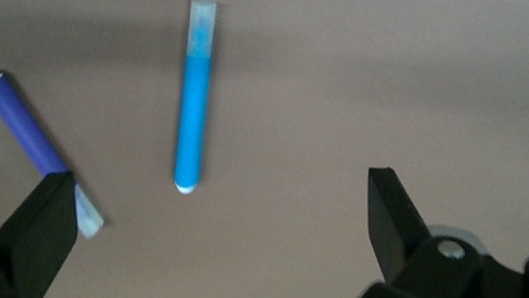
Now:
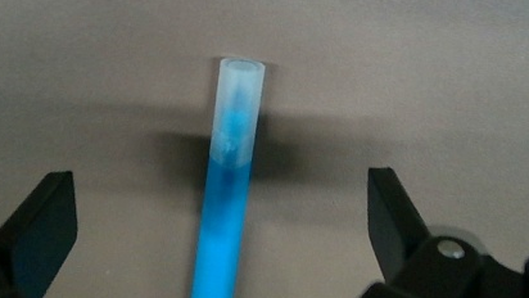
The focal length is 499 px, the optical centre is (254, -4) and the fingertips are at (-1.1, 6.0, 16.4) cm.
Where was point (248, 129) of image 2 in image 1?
[207, 39]
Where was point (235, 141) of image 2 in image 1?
[200, 46]
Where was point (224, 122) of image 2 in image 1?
[194, 36]
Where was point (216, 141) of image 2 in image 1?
[190, 47]
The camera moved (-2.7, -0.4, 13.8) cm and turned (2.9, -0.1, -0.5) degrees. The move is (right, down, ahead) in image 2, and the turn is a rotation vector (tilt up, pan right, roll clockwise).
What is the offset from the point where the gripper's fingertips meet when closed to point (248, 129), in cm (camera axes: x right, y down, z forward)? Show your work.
In image 1: (207, 39)
Lens distortion: small
With the camera's turn undone = (207, 39) rotated by (-2.9, 0.1, 0.5) degrees = (207, 64)
Parallax in y = 64 - 129 = -65 px
Pixels from centre = 64 - (-4) = 68 px
Depth = (focal length · move down - pixels from centre · move ahead) / parallax = (499 · (-0.4) - 68 · 13.8) / (-65) = (-199.6 - 938.4) / (-65) = -1138 / (-65) = 17.5 cm
Right of the camera = (x - centre x) · depth / focal length = (248 - 254) · 17.5 / 499 = -0.2 cm
Down from the camera = (y - centre y) · depth / focal length = (129 - (-4)) · 17.5 / 499 = 4.7 cm
Offset = (right, down, depth) - fingertips = (-0.2, 4.7, 17.5) - (-1.1, 6.0, 16.4) = (0.9, -1.3, 1.1) cm
Would the fingertips close on that exact spot? maybe
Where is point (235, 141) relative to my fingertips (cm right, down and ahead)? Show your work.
In image 1: (200, 46)
Lens distortion: small
With the camera's turn undone = (200, 46) rotated by (-2.9, 0.1, 0.5) degrees = (200, 71)
Parallax in y = 71 - 141 = -70 px
Pixels from centre = 71 - (-4) = 75 px
Depth = (focal length · move down - pixels from centre · move ahead) / parallax = (499 · (-0.4) - 75 · 13.8) / (-70) = (-199.6 - 1035) / (-70) = -1234.6 / (-70) = 17.6 cm
Right of the camera = (x - centre x) · depth / focal length = (235 - 254) · 17.6 / 499 = -0.7 cm
Down from the camera = (y - centre y) · depth / focal length = (141 - (-4)) · 17.6 / 499 = 5.1 cm
Offset = (right, down, depth) - fingertips = (-0.7, 5.1, 17.6) - (-1.1, 6.0, 16.4) = (0.4, -0.9, 1.2) cm
Would the fingertips close on that exact spot? maybe
